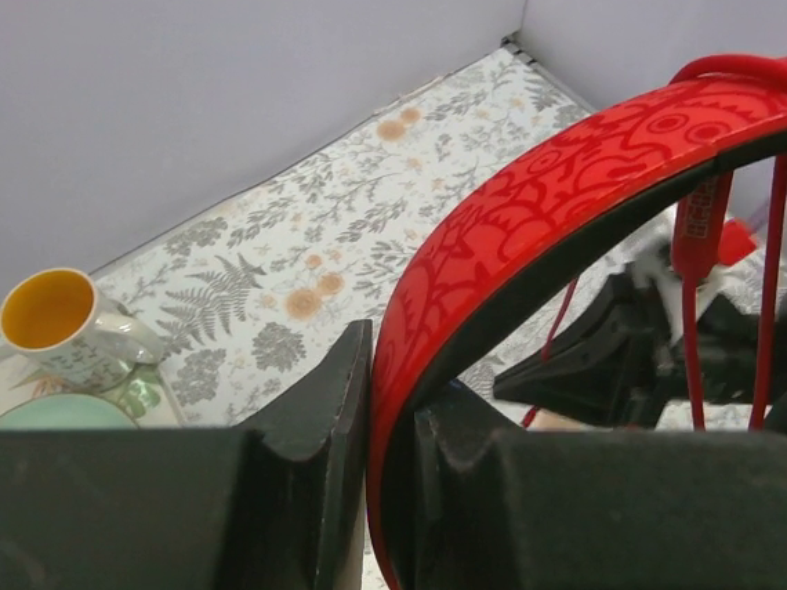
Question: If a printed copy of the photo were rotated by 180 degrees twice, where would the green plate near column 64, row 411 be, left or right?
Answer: left

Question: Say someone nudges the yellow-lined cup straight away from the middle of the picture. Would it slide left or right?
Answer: left

